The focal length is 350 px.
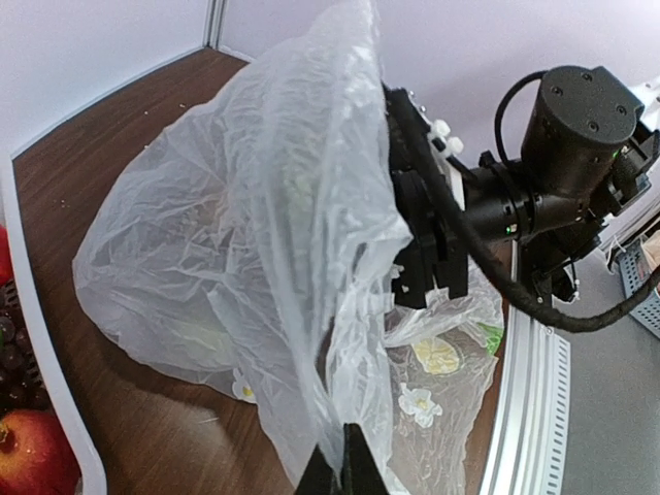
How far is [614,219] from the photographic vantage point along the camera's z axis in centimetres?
58.9

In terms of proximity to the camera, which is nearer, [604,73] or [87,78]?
[604,73]

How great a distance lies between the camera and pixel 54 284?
0.875 ft

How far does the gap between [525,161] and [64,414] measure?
30.9cm

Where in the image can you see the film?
(309, 258)

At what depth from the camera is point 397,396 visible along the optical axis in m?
0.310

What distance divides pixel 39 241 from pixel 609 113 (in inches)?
19.33

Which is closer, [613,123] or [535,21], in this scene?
[613,123]

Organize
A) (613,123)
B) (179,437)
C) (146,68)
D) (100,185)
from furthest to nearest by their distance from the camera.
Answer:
(146,68)
(100,185)
(179,437)
(613,123)

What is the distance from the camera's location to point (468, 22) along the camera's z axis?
1.529 feet

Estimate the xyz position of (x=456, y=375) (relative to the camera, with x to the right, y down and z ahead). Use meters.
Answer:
(0.126, 0.126, 0.343)

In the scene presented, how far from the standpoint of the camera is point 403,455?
0.926 feet

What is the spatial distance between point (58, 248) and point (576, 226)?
2.045 ft

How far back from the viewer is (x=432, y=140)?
0.164m

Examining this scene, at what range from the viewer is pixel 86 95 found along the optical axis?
42.3 cm

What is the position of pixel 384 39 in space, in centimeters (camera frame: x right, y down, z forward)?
(8.2, -39.6, 54.4)

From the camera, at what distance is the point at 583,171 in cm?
15.0

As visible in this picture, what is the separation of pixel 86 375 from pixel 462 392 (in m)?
0.369
